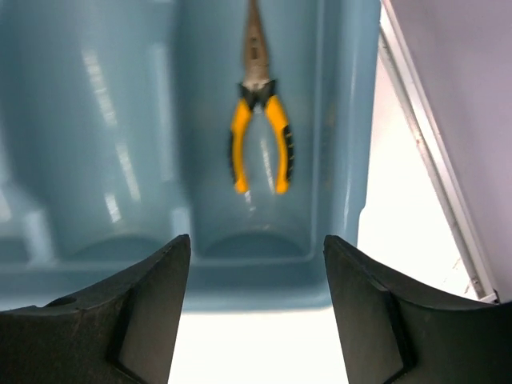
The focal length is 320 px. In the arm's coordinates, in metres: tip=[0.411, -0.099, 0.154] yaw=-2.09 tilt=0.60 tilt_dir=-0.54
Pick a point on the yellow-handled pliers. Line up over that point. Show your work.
Yellow-handled pliers: pixel (257, 88)
Where the gripper would land: (254, 181)
Gap right in the picture ≈ 0.003 m
Gap up in the picture ≈ 0.082 m
Picture right, in the arm's axes = (cos(yaw), sin(yaw)) = (cos(-2.09), sin(-2.09)) = (-0.496, -0.868)
Picture up, in the arm's axes = (-sin(yaw), cos(yaw)) = (0.868, -0.496)
Move = gap right · picture right + gap up · picture up = 0.003 · (-0.496, -0.868) + 0.082 · (0.868, -0.496) = (0.070, -0.043) m
Target = tip + move = (0.411, -0.099) + (0.070, -0.043) = (0.481, -0.142) m
Length of the move = √(0.070² + (-0.043)²) = 0.082 m
Lined up before the move (within 0.02 m)? 0.082 ≥ 0.02, so no
